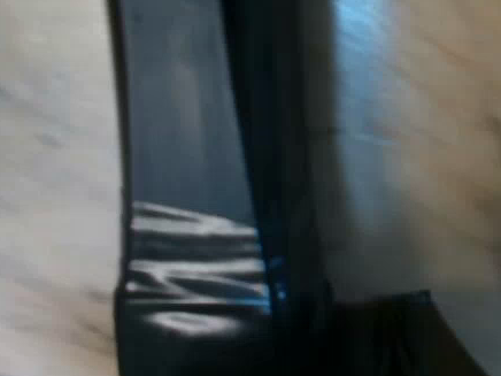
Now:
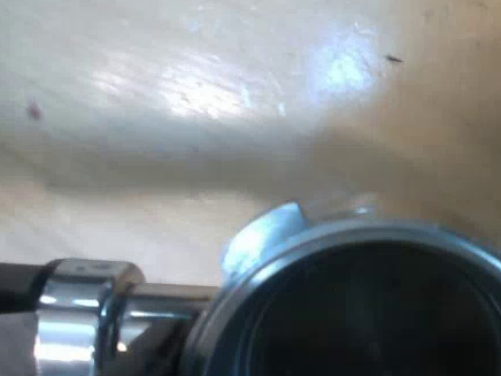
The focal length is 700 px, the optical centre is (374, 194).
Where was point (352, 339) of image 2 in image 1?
out of view
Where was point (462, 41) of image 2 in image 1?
out of view
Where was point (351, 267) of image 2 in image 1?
moved
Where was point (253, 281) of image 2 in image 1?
out of view
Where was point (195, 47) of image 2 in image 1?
out of view
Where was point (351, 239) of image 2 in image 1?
moved
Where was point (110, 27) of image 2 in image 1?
out of view
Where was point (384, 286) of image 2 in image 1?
out of view
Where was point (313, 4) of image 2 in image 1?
out of view
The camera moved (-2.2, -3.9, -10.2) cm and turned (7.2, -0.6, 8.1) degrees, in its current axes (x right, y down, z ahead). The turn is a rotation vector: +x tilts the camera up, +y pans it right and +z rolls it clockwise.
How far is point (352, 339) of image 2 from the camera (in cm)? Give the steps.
Match in image 1: out of view, so can't triangulate
Depth by eye: about 12.1 cm
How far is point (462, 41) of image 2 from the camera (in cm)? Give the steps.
Match in image 1: out of view, so can't triangulate
Depth by eye: about 18.3 cm
